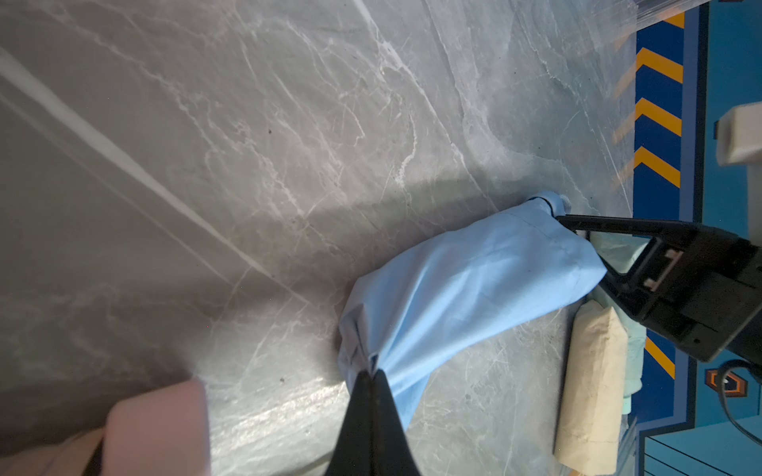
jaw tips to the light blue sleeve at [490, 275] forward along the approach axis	5.7cm
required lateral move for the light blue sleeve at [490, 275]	Right
